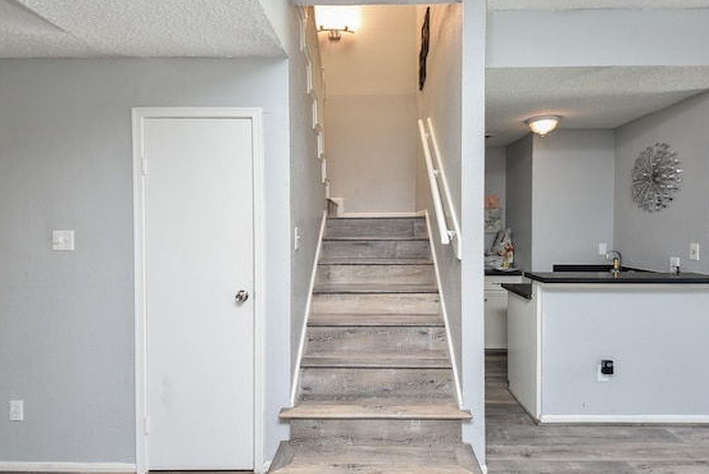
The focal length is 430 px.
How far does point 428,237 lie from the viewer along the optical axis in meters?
3.32

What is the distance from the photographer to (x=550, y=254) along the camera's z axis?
409 centimetres

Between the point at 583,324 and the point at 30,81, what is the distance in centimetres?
358

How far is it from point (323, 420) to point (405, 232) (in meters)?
1.83

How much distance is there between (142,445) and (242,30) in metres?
2.18

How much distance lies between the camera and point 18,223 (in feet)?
7.85

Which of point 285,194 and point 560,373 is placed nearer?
point 285,194

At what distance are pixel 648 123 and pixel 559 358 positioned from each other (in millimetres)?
2146

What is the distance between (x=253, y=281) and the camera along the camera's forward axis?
2302 mm

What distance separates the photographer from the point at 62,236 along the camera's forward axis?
237 cm

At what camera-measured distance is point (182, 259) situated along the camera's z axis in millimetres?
2323

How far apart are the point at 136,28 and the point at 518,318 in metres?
2.96

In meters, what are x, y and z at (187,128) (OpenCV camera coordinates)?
(-0.88, -0.58, 2.31)

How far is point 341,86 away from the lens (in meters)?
4.66

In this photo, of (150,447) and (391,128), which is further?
(391,128)

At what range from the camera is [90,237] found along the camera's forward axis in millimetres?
2368

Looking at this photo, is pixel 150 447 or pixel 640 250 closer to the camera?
pixel 150 447

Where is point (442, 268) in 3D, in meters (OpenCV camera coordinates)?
(0.59, 0.21, 2.77)

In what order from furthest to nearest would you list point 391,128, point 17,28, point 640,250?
point 391,128
point 640,250
point 17,28

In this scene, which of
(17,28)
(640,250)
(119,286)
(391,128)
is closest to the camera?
(17,28)

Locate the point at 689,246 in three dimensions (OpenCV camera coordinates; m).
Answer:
(2.42, 0.07, 2.96)

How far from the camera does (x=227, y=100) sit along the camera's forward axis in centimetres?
229

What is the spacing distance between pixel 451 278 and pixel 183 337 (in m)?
1.52
